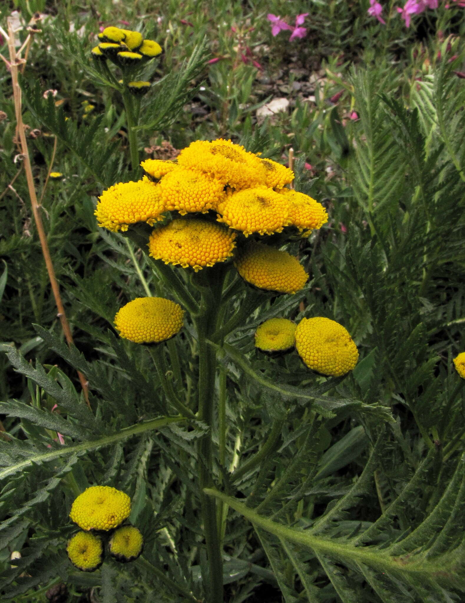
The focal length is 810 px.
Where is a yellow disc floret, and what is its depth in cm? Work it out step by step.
Position in the image: (223, 162)
Opposite edges: (182, 150), (263, 175)
Apparent size = √((263 − 182)² + (175 − 150)²) = 85 px
Actual size ≈ 1.5 cm
Depth = focal length × actual size / apparent size = 810 × 1.5 / 85 = 14.3 cm
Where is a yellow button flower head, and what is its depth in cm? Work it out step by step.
Position in the image: (192, 243)
Opposite edges: (148, 243), (234, 243)
Apparent size = 234 − 148 = 86 px
Actual size ≈ 1.4 cm
Depth = focal length × actual size / apparent size = 810 × 1.4 / 86 = 13.2 cm
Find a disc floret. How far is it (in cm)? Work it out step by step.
Position in the image: (325, 346)
Opposite edges: (298, 323), (352, 369)
Apparent size = √((352 − 298)² + (369 − 323)²) = 71 px
Actual size ≈ 1.2 cm
Depth = focal length × actual size / apparent size = 810 × 1.2 / 71 = 13.7 cm
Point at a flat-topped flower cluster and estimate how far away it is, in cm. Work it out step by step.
Position in the image: (215, 209)
Opposite edges: (102, 193), (323, 223)
Apparent size = √((323 − 102)² + (223 − 193)²) = 223 px
Actual size ≈ 3.8 cm
Depth = focal length × actual size / apparent size = 810 × 3.8 / 223 = 13.8 cm
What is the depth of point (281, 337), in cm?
14.0
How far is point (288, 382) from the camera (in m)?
0.14
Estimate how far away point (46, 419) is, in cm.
14.5
